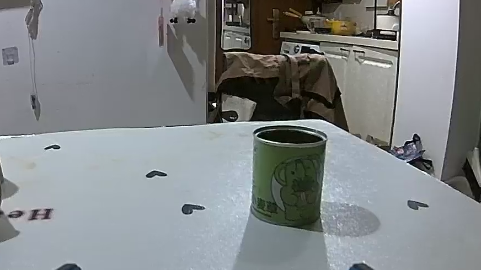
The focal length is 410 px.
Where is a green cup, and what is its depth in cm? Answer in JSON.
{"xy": [287, 155], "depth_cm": 38.1}
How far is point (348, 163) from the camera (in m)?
0.58
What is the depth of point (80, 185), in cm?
49.4
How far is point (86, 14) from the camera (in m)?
1.22
